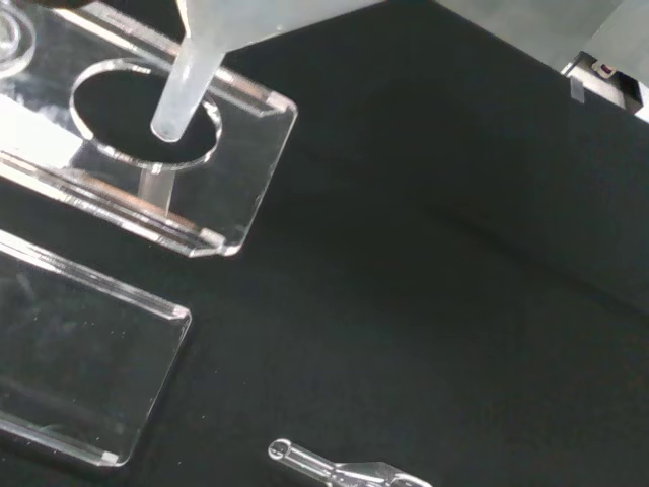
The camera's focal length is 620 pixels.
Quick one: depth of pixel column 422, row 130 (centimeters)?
roughly 57.4 centimeters
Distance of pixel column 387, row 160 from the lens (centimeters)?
roughly 52.8 centimeters
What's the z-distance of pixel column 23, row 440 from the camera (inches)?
roughly 11.7 inches
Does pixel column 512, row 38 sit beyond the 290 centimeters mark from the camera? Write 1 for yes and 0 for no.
0
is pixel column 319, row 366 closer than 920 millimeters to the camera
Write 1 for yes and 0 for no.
1
